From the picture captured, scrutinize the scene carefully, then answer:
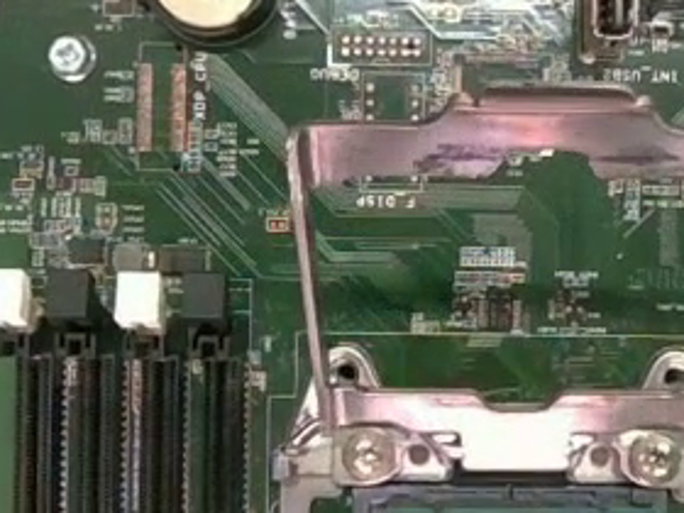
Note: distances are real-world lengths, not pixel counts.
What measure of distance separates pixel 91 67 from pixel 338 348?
2.49 inches

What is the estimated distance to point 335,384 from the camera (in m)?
0.162

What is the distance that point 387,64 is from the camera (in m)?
0.165

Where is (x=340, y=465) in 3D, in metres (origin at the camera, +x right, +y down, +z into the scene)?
(0.000, 0.034, 0.157)

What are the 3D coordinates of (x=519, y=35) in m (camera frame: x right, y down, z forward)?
(0.030, -0.038, 0.163)

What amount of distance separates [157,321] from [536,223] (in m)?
0.063

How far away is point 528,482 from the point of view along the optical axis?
15.7cm

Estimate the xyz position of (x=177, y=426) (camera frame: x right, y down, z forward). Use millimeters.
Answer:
(-27, 28, 163)

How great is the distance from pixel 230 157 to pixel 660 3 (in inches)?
3.00

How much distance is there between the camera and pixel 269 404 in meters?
0.164

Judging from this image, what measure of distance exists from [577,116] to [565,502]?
6.4 cm

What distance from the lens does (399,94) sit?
0.164 metres

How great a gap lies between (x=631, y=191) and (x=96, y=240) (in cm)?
9.1

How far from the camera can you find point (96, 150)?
0.169 meters

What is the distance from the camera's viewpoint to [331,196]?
164 mm

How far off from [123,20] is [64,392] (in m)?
0.063

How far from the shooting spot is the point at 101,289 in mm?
160

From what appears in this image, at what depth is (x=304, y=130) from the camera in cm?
16.2
